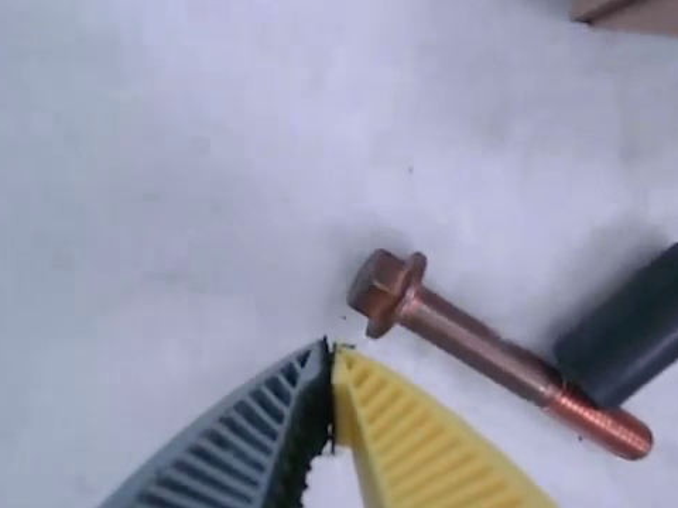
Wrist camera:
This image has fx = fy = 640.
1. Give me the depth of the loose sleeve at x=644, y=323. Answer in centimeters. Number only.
12.0
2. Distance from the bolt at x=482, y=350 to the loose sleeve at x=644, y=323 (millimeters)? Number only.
32
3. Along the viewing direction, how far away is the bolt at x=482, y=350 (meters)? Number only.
0.133
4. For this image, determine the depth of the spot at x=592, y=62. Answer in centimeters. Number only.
12.4
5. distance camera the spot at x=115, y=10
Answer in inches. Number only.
5.1
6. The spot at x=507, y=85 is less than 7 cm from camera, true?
no
